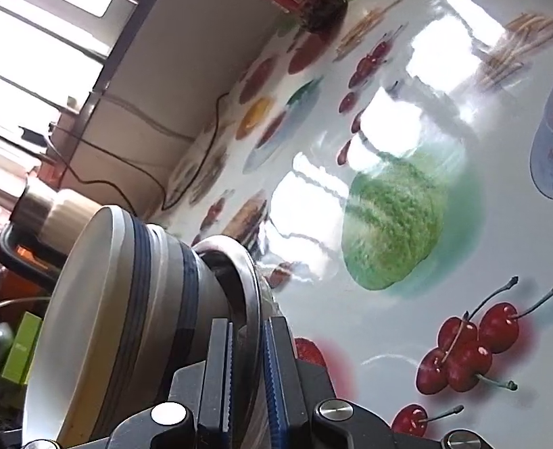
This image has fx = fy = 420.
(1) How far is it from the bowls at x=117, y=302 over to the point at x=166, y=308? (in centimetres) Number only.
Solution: 1.5
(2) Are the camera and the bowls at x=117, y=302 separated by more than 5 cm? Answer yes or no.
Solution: Yes
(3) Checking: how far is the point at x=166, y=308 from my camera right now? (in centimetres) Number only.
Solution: 11.9
